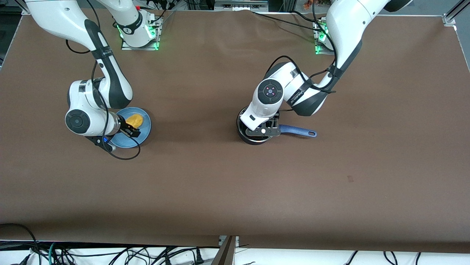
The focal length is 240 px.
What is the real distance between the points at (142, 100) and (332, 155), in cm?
92.8
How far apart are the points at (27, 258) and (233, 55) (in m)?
1.239
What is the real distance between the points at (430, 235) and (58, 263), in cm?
148.0
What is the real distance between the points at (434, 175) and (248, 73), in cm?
95.5
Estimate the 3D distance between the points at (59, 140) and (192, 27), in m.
0.859
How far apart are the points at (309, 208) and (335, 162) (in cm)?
23.8
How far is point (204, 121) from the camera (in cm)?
113.2
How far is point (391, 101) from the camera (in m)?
1.165
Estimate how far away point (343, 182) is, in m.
1.036
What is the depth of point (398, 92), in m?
1.176
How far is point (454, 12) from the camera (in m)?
1.289
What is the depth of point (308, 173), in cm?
105.0
